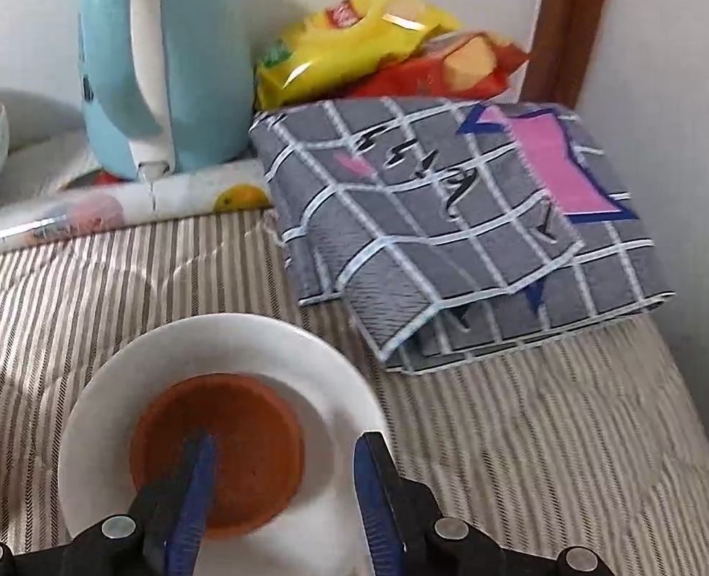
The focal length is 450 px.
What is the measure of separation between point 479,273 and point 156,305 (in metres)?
0.190

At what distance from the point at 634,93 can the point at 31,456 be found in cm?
59.6

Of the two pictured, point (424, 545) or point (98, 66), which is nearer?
point (424, 545)

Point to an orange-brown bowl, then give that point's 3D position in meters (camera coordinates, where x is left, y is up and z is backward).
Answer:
[240, 446], at (0.044, -0.063, -0.165)

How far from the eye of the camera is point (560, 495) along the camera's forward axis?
0.651 ft

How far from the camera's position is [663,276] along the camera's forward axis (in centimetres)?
26.3

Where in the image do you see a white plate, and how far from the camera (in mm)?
(326,532), 145 mm

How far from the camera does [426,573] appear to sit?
68 millimetres

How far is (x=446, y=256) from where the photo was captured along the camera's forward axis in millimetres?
237

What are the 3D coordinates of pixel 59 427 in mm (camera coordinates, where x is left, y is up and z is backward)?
(154, -72, -188)

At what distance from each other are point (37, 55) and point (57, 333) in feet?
1.029

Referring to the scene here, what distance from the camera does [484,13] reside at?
1.404ft

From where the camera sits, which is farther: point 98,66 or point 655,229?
point 655,229

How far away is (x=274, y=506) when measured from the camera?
5.93 inches

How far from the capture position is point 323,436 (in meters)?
0.170

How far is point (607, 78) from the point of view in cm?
41.0

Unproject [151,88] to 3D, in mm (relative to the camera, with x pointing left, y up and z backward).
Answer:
(129, 137, -254)

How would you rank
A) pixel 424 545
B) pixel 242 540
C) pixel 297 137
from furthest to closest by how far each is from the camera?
pixel 297 137 → pixel 242 540 → pixel 424 545

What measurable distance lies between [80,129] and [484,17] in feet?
1.526

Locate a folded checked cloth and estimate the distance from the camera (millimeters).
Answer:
[463, 214], 271 millimeters
